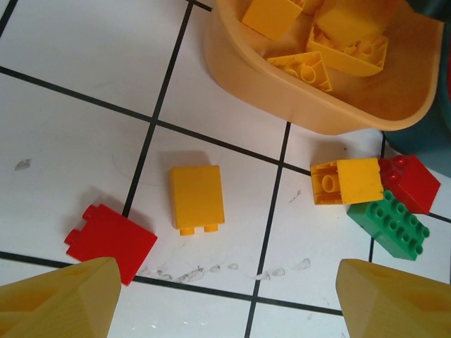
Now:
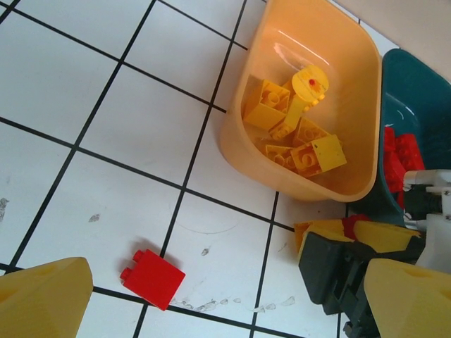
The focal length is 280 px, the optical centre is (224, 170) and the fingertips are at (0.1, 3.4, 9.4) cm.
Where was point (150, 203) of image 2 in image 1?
[105, 142]
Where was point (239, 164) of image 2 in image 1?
[233, 83]
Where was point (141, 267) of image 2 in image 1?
[94, 227]
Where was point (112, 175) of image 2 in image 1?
[46, 104]
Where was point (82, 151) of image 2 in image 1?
[0, 70]
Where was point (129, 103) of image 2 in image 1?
out of view
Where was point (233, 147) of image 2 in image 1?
[223, 58]
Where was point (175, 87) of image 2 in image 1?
out of view
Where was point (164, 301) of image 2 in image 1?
[129, 271]
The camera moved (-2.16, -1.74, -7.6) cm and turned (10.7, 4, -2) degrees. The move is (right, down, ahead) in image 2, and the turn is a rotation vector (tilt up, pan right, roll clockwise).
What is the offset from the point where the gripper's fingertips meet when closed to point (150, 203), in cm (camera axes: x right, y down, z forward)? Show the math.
Match in image 1: (105, 142)
Lens distortion: small
Corrected for the turn = (105, 142) rotated by (-10.7, -4, 2) degrees = (82, 190)
Parallax in x = 82 - 150 = -68 px
Pixels from centre = 82 - 224 = -142 px
Depth = (focal length × move right - pixels from centre × move ahead) / parallax = (280 × (-2.16) - (-142) × (-7.6)) / (-68) = (-604.8 - 1079.2) / (-68) = -1684 / (-68) = 24.8 cm
Right of the camera = (x - centre x) × depth / focal length = (150 - 224) × 24.8 / 280 = -6.6 cm
Down from the camera = (y - centre y) × depth / focal length = (203 - 170) × 24.8 / 280 = 2.9 cm
Offset = (right, down, depth) - fingertips = (-6.6, 2.9, 24.8) - (0.1, 3.4, 9.4) = (-6.7, -0.5, 15.4) cm
Would the fingertips close on that exact spot? no
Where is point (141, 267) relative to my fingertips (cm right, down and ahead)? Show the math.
Match in image 1: (94, 227)
Lens distortion: small
Corrected for the turn = (94, 227) rotated by (-10.7, -4, 2) degrees = (58, 282)
Parallax in x = 58 - 141 = -83 px
Pixels from centre = 58 - 224 = -166 px
Depth = (focal length × move right - pixels from centre × move ahead) / parallax = (280 × (-2.16) - (-166) × (-7.6)) / (-83) = (-604.8 - 1261.6) / (-83) = -1866.4 / (-83) = 22.5 cm
Right of the camera = (x - centre x) × depth / focal length = (141 - 224) × 22.5 / 280 = -6.7 cm
Down from the camera = (y - centre y) × depth / focal length = (267 - 170) × 22.5 / 280 = 7.8 cm
Offset = (right, down, depth) - fingertips = (-6.7, 7.8, 22.5) - (0.1, 3.4, 9.4) = (-6.8, 4.4, 13.1) cm
Would the fingertips close on that exact spot? no
